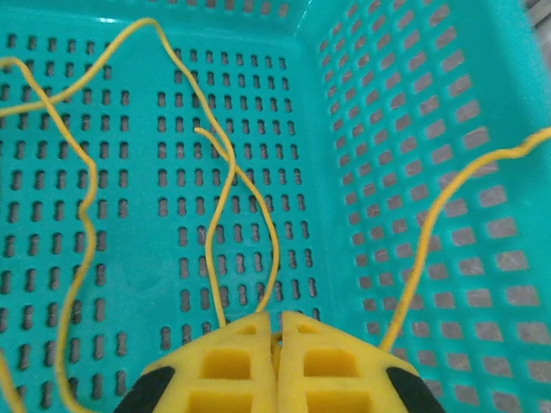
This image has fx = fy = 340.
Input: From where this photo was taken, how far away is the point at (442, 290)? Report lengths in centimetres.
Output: approx. 12.4cm
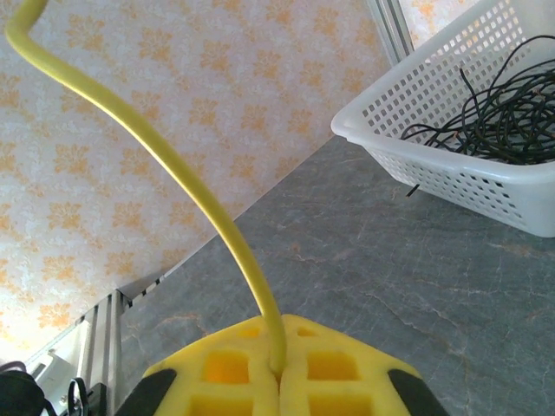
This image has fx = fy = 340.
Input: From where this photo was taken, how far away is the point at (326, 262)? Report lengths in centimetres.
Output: approx. 38.3cm
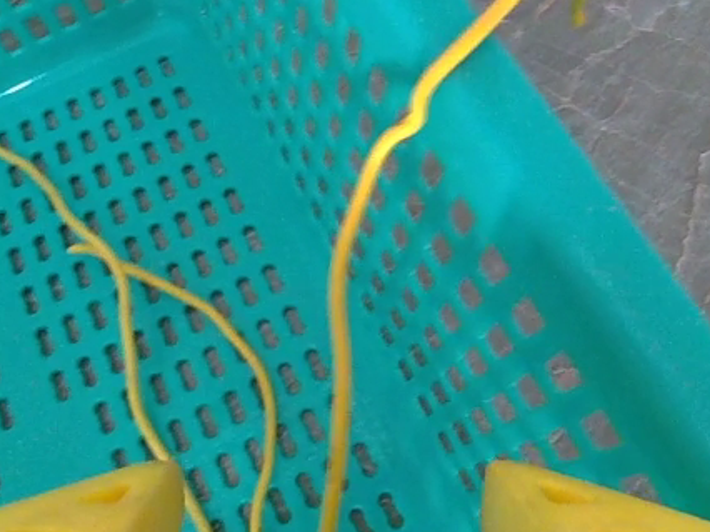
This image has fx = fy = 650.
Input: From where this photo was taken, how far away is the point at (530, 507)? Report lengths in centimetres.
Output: approx. 7.7cm
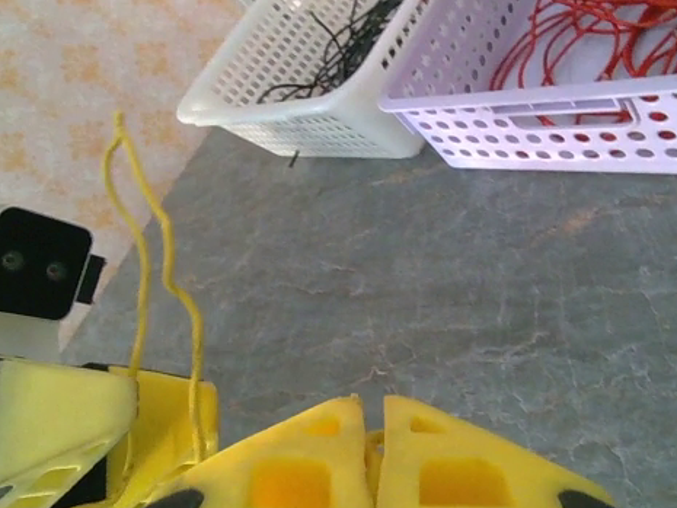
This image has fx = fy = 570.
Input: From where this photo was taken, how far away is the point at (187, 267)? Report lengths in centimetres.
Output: approx. 58.5cm
